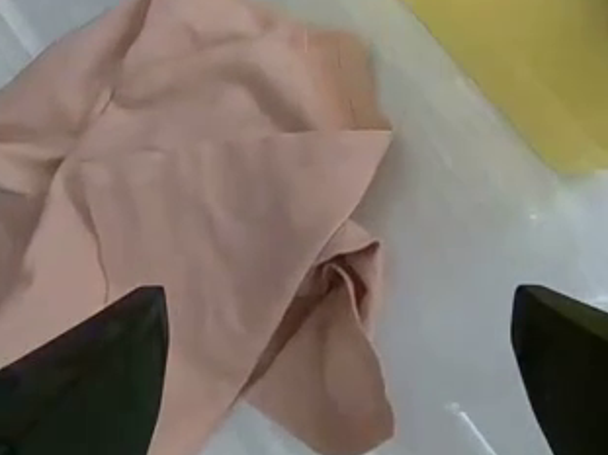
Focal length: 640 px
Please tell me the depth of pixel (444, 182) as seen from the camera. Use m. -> About 0.308 meters.
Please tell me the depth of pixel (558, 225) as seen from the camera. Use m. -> About 0.299 meters.
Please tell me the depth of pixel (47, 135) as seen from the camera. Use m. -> About 0.314 meters.
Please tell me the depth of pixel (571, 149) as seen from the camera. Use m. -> About 0.302 meters.
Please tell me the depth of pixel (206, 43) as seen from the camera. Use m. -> About 0.303 meters.
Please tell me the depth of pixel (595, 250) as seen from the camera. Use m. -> About 0.295 meters.
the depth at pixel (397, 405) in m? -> About 0.294 meters.
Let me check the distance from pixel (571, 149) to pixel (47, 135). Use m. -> About 0.255 meters.
